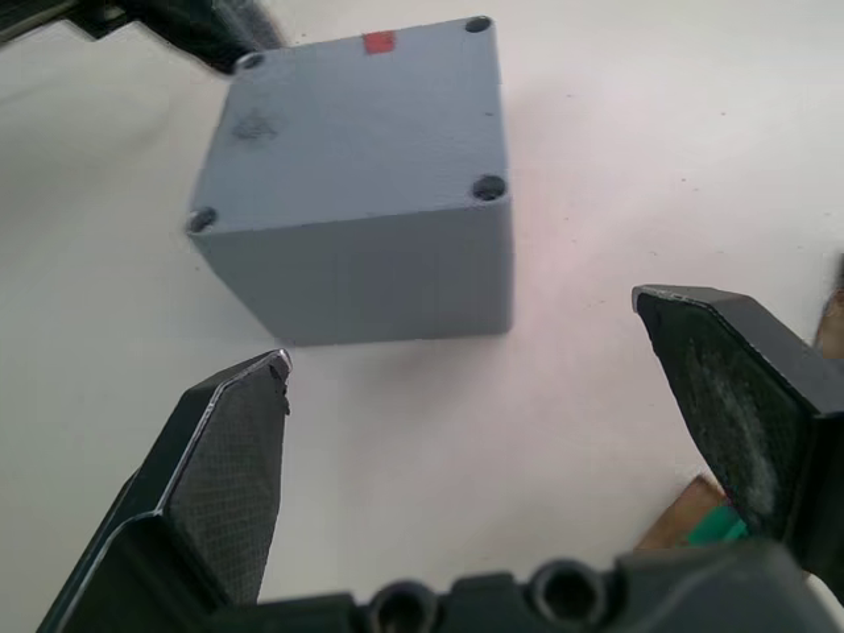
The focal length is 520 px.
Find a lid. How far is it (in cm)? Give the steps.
Position in the image: (363, 125)
Edge pixels: (214, 141), (500, 109)
Size in the image = sqrt((500 - 214)^2 + (141 - 109)^2) = 288 px
Physical size: about 7.2 cm
Distance = focal length * physical size / size in the image = 520 * 7.2 / 288 = 13.0 cm
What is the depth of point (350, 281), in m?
0.130
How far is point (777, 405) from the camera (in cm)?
6.2
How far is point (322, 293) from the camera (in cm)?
13.4
